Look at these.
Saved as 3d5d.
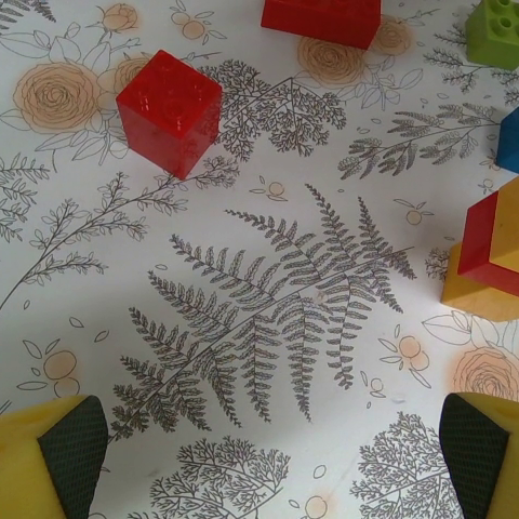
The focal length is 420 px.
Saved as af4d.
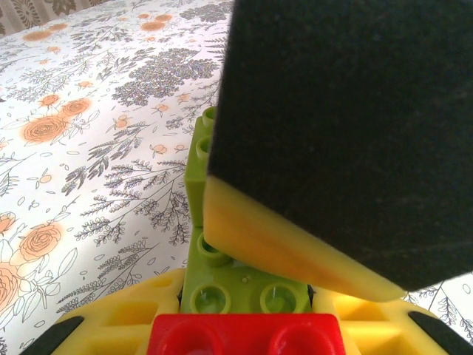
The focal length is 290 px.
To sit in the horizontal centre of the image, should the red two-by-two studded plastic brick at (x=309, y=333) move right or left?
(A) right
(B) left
B
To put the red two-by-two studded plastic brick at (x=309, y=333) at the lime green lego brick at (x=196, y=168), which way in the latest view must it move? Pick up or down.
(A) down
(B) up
B
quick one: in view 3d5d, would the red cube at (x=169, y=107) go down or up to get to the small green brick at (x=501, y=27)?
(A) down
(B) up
B
